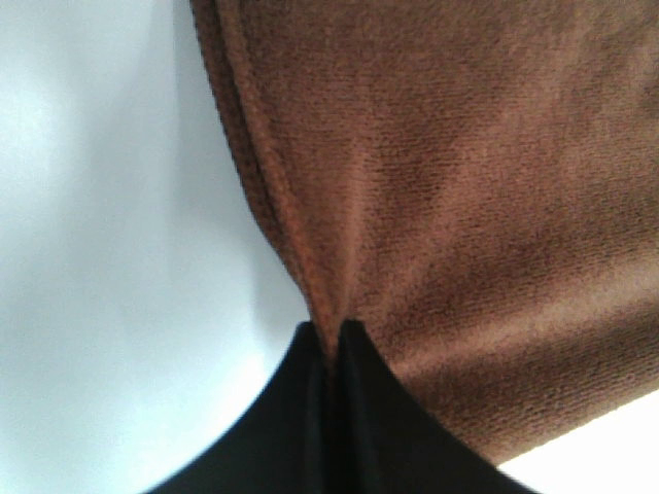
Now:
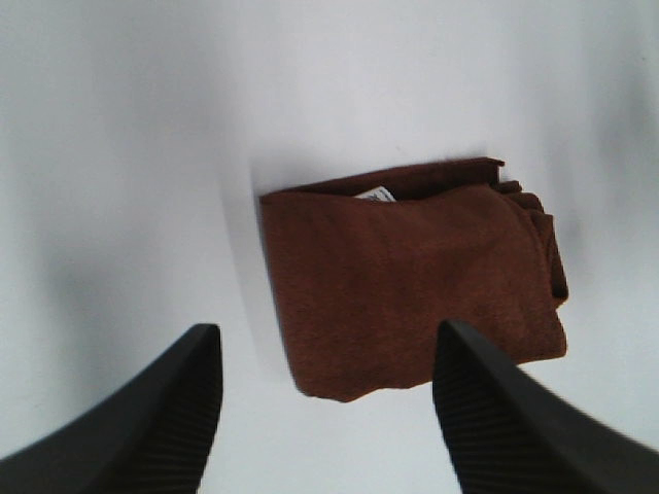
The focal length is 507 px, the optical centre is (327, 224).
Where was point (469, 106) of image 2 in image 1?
out of view
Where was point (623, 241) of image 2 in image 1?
out of view
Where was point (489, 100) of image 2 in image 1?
out of view
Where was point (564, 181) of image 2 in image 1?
out of view
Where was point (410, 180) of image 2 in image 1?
out of view
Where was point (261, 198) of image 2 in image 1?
out of view
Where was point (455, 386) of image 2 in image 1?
on the gripper
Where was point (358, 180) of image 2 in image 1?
out of view
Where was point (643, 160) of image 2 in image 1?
out of view
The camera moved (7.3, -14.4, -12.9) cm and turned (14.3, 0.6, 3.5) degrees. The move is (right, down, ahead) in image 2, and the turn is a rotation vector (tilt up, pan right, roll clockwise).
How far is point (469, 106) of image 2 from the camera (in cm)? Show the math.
Same point in image 1: out of view, so can't triangulate
Depth by eye: about 33.5 cm
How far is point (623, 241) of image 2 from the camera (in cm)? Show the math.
Same point in image 1: out of view, so can't triangulate
Depth by eye: about 39.3 cm
